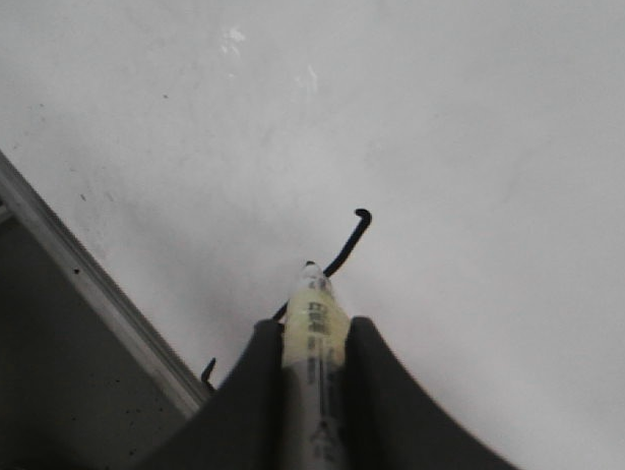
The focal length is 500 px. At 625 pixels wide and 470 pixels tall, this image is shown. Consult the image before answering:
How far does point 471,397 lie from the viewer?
0.619ft

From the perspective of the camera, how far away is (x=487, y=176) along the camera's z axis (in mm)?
179

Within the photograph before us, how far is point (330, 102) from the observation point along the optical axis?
202mm

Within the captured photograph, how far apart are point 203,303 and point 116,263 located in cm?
5.7

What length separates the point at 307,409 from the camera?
10.0 cm

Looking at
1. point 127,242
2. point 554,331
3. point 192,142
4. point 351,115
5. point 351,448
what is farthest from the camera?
point 127,242

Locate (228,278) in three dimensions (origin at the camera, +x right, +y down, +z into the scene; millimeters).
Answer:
(-39, 20, 232)

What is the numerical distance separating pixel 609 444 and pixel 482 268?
7.1cm

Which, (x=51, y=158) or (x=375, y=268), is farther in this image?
(x=51, y=158)

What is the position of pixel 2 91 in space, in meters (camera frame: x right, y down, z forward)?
(-0.178, -0.083, 0.288)

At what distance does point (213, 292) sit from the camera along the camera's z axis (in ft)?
0.774

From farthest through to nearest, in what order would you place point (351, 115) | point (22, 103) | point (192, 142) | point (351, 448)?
point (22, 103), point (192, 142), point (351, 115), point (351, 448)

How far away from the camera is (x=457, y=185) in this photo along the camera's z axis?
0.602 ft

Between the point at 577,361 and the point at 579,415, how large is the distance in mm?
19

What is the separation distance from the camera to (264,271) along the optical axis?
22.3cm

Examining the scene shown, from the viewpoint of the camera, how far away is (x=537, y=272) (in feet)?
0.573

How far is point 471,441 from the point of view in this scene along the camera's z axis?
2.76 inches

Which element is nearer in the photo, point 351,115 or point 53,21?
point 351,115

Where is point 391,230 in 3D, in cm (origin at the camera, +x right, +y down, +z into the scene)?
(3.1, -0.2, 19.6)

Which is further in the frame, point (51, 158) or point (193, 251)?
point (51, 158)

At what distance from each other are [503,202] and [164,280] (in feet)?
0.531

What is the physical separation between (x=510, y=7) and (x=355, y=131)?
0.069 metres

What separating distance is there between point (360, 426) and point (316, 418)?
0.012 m
